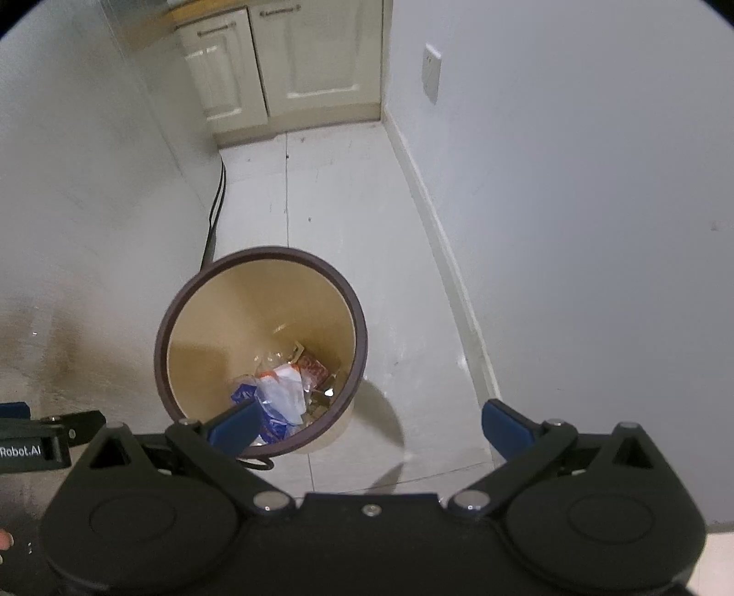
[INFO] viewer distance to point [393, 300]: 66.6 cm
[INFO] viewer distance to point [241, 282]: 41.3 cm
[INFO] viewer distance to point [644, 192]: 18.2 cm
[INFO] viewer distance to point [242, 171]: 85.2 cm
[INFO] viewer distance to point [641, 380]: 21.5 cm
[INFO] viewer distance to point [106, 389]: 32.9 cm
